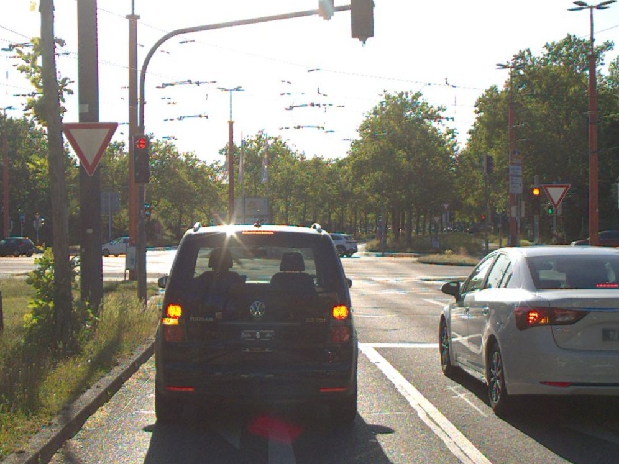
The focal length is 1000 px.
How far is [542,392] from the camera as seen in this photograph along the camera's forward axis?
27.6 feet

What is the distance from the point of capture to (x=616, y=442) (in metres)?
7.79

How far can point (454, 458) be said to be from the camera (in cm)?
708

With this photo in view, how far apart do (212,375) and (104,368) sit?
10.7 ft

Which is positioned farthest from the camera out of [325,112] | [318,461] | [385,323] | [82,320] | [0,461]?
[325,112]

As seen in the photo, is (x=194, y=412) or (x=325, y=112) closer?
(x=194, y=412)

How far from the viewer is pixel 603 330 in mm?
8155

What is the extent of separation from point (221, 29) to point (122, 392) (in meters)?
9.16

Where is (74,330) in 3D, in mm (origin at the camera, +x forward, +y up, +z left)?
(12098, -1139, 2863)

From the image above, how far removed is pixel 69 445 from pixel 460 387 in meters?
4.73

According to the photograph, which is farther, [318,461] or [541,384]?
[541,384]

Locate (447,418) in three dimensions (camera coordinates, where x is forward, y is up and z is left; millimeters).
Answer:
(8643, -1529, -1182)

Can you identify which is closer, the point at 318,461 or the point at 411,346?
the point at 318,461

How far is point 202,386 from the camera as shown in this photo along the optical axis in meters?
7.94

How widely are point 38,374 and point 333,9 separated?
9463mm

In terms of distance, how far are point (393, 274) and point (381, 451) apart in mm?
34670

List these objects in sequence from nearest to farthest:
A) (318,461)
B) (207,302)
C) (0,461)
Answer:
(0,461) → (318,461) → (207,302)

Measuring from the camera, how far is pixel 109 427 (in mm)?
8169

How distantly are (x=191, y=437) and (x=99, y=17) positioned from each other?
837 cm

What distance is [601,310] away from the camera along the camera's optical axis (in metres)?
8.26

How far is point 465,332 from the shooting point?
35.3 feet

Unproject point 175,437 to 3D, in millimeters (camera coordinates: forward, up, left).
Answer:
(7751, -1521, 1040)

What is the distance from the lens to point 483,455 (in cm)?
723
